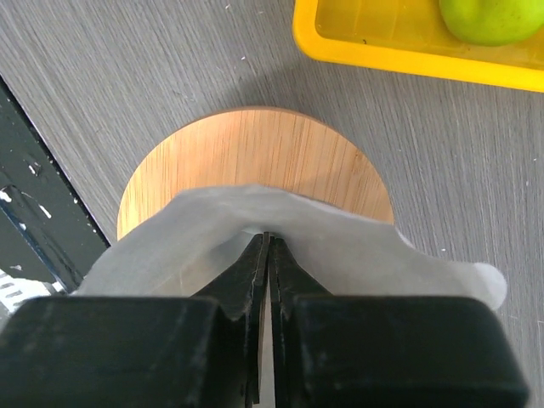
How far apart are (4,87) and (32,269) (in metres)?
0.161

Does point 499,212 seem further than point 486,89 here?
Yes

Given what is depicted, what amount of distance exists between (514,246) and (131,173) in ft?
1.181

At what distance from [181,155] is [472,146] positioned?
25.3 cm

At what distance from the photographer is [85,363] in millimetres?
30

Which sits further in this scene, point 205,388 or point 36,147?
point 36,147

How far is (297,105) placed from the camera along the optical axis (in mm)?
258

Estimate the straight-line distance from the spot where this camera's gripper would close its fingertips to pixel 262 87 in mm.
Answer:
148

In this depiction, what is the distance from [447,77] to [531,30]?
54 mm

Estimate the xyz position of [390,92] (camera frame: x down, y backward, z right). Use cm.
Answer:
(-8.6, -25.7, 9.1)

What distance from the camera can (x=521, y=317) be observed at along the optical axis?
13.97 inches

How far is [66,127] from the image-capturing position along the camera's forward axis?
25.9cm

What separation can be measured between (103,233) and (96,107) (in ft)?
0.366

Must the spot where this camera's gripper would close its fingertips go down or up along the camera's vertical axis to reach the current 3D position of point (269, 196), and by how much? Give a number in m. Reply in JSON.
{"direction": "up", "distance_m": 0.021}

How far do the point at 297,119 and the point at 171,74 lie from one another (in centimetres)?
16.4

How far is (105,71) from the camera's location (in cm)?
24.4

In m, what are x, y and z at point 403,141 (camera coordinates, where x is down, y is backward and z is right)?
(-0.051, -0.273, 0.107)

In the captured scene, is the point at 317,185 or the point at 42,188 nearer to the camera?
the point at 317,185

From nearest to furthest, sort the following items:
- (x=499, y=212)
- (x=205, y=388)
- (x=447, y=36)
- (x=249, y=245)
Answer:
1. (x=205, y=388)
2. (x=249, y=245)
3. (x=447, y=36)
4. (x=499, y=212)

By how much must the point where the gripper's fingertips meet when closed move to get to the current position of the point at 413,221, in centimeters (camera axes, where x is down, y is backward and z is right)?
(-0.2, -15.4, 13.1)

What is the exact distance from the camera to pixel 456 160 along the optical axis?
281 mm

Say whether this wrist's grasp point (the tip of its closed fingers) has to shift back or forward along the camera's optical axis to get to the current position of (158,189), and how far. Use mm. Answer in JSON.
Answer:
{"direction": "back", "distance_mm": 18}

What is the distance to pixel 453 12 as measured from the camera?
205 millimetres

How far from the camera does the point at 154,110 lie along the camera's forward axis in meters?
0.257

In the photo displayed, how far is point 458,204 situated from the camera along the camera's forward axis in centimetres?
29.7

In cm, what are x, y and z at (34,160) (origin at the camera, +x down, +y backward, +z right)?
(-3.5, -26.9, -19.5)

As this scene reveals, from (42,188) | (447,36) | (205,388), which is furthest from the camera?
(42,188)
